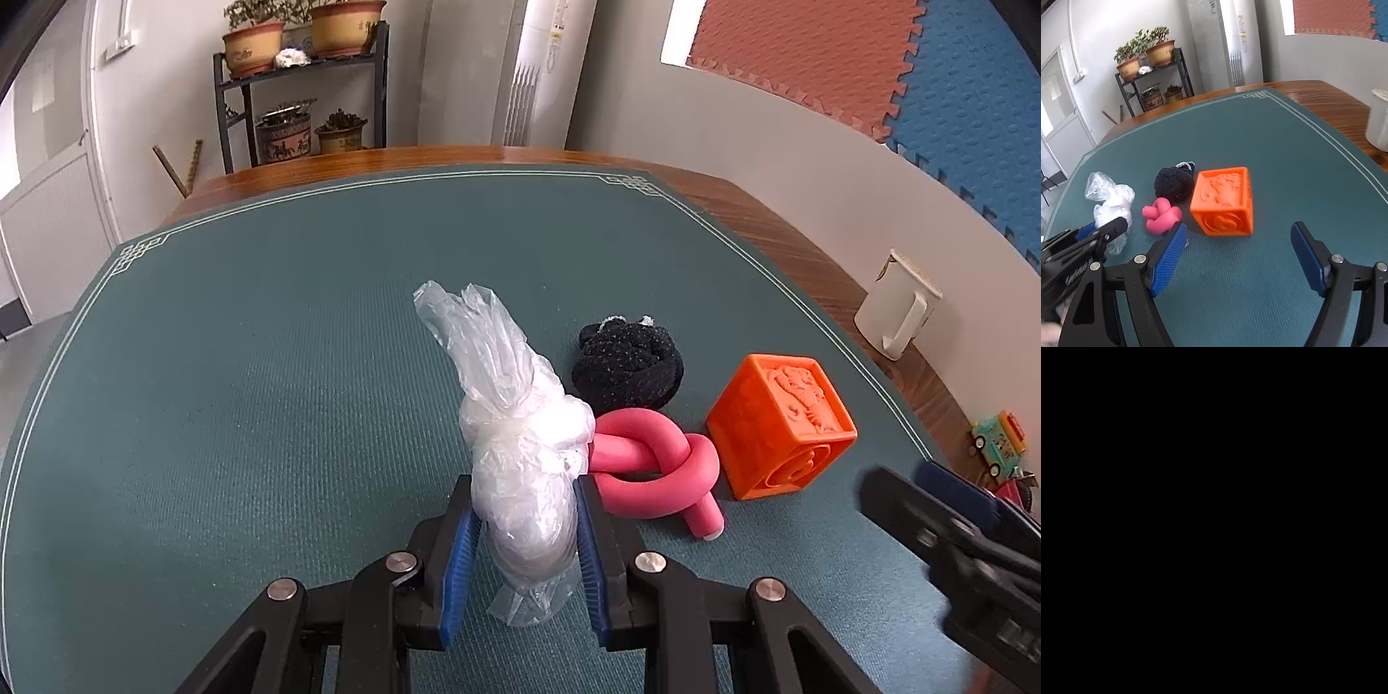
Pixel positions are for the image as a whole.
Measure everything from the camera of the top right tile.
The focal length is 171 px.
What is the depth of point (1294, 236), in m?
0.10
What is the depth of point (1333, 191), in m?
0.19
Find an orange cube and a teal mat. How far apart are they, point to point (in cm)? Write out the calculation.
Orange cube: at (1224, 202), depth ≈ 14.6 cm
Teal mat: at (1270, 161), depth ≈ 25.0 cm
Offset across the image ≈ 7.5 cm
Depth offset = 25.0 − 14.6 = 10.4 cm
Straight-line distance = √(offset across the image² + depth offset²) = √(7.5² + 10.4²) = 12.8 cm
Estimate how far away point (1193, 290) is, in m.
0.14
